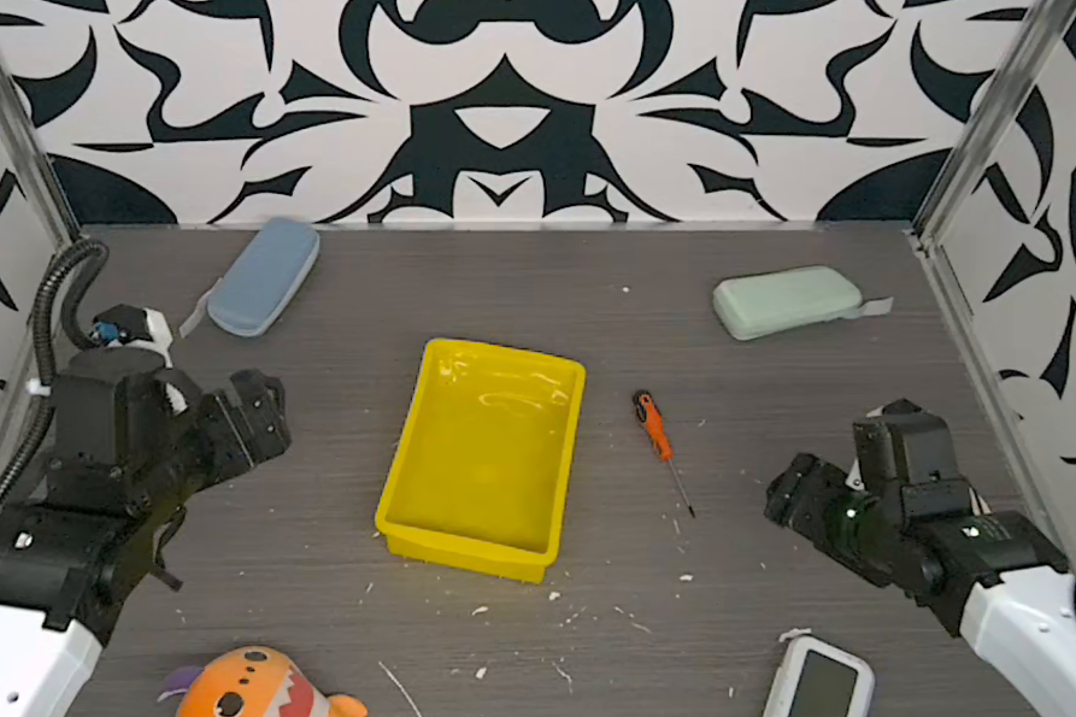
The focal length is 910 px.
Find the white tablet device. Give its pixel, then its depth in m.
(817, 701), 0.803 m
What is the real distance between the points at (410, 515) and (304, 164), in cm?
50.5
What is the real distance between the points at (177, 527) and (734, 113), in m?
0.851
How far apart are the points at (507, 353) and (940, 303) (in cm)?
59.9
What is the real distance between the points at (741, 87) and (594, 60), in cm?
19.0
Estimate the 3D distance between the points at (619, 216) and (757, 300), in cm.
24.3
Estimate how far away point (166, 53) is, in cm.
107.3
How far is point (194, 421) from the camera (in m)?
0.660
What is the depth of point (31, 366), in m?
1.154
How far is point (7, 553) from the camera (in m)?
0.498
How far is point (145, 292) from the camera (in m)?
1.175
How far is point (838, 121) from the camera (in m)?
1.157
